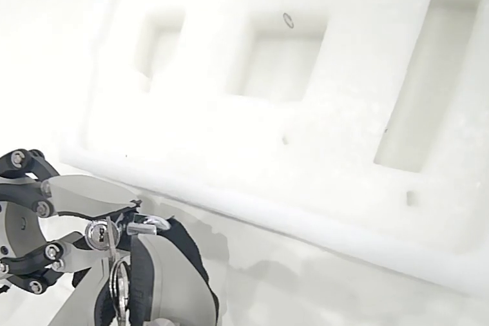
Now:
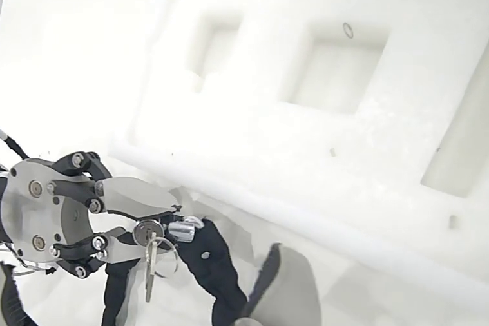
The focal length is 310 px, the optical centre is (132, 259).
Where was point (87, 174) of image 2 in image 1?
[31, 175]
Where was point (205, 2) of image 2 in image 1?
[147, 3]
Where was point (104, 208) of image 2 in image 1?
[53, 210]
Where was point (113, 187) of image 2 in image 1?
[61, 185]
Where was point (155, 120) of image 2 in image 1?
[106, 123]
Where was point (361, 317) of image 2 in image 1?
[330, 306]
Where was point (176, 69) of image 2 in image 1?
[123, 70]
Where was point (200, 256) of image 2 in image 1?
moved
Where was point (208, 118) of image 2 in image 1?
[159, 116]
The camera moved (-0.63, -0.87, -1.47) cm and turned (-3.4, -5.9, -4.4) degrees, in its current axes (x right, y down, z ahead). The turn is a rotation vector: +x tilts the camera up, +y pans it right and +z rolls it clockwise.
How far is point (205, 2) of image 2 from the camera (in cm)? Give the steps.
Same point in image 1: (147, 3)
Lens distortion: too large to triangulate
Depth by eye ~ 22.7 cm
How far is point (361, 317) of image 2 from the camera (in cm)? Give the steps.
Same point in image 1: (330, 306)
Lens distortion: too large to triangulate
Depth by eye ~ 20.4 cm
